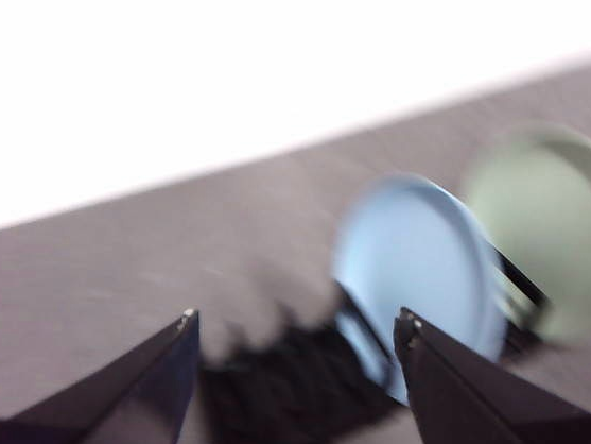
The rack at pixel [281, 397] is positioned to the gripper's left.
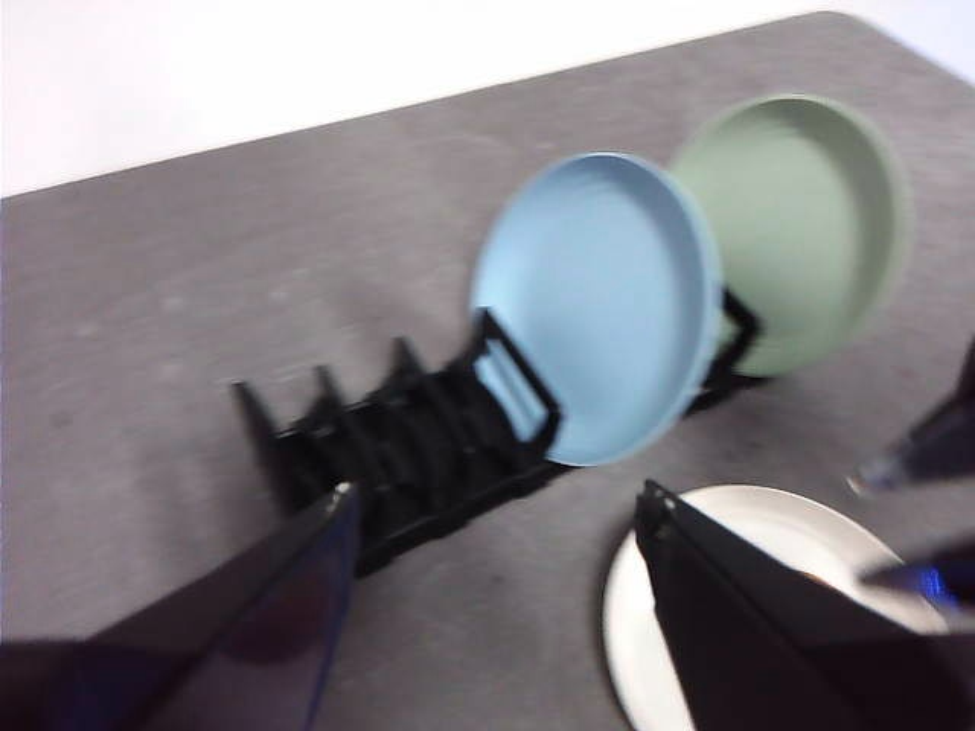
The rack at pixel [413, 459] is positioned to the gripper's left.
